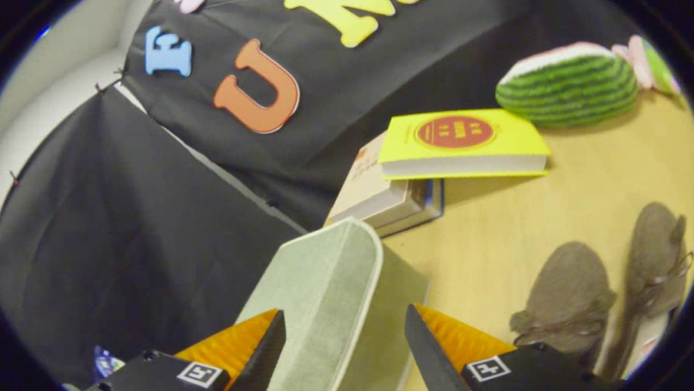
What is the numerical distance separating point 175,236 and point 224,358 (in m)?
0.987

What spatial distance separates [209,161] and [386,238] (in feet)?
2.992

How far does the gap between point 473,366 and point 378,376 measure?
201 mm

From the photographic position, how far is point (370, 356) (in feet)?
0.642

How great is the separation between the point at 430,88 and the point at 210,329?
1.223m

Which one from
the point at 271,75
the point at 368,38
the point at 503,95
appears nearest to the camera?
the point at 503,95

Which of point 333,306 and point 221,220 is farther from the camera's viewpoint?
point 221,220

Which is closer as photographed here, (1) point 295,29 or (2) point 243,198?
(1) point 295,29

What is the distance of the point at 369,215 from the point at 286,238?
26.79 inches

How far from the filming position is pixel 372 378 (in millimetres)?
186

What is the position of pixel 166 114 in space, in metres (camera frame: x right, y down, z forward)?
(-0.847, -0.456, 0.874)

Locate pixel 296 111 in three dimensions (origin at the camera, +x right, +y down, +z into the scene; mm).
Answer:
(-156, -299, 721)

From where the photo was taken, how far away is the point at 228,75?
27.86 inches

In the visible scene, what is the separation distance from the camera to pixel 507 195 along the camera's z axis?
0.319 m

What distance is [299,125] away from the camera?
75.1 cm

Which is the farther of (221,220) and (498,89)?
(221,220)

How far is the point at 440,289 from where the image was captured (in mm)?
300

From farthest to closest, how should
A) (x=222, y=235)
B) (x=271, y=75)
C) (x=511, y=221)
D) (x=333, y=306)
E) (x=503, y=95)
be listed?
1. (x=222, y=235)
2. (x=271, y=75)
3. (x=503, y=95)
4. (x=511, y=221)
5. (x=333, y=306)

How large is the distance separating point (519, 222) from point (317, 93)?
623 mm

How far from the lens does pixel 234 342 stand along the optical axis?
0.086 m

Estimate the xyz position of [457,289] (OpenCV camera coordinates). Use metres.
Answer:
(0.146, 0.139, 0.278)

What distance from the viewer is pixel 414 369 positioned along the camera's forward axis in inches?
8.64

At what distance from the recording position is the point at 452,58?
0.464 meters
